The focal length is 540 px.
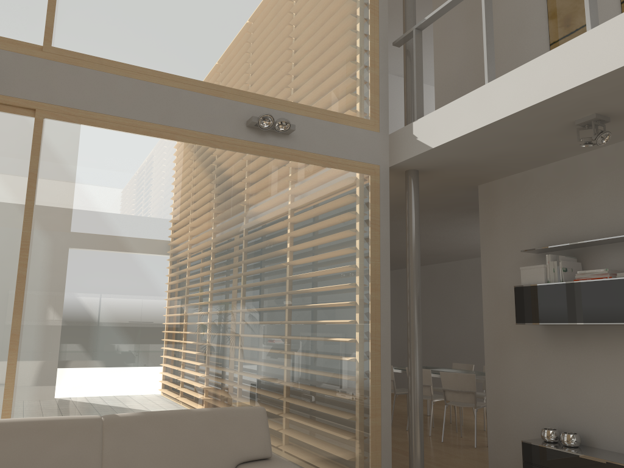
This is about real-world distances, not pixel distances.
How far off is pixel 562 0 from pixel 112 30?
12.1ft

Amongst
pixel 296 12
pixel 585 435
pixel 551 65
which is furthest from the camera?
pixel 296 12

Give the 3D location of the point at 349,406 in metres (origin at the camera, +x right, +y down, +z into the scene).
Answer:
(0.29, 1.35, 4.22)

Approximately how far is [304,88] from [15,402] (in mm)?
3049

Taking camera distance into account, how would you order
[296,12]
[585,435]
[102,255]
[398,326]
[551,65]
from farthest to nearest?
1. [398,326]
2. [296,12]
3. [585,435]
4. [102,255]
5. [551,65]

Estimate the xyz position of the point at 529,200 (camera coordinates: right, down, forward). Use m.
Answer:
(1.90, -0.29, 4.72)

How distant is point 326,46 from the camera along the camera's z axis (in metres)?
4.63

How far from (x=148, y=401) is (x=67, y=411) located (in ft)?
1.59

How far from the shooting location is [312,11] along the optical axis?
462 centimetres

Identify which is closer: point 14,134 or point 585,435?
point 14,134

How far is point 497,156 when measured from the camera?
441 centimetres

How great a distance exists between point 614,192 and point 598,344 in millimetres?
1144

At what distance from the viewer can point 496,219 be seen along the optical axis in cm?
504

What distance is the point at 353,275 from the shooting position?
14.5ft

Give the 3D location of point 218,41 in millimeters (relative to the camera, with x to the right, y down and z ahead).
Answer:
(-719, -1478, 4156)

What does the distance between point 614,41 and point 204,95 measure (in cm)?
268

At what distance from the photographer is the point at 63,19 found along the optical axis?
12.0ft

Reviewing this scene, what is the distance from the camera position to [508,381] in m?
4.74

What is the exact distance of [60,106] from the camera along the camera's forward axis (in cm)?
355

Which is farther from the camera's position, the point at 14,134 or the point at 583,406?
the point at 583,406

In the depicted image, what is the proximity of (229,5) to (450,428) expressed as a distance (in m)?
5.92

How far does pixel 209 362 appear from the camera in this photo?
12.3 ft

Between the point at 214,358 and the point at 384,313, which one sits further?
the point at 384,313
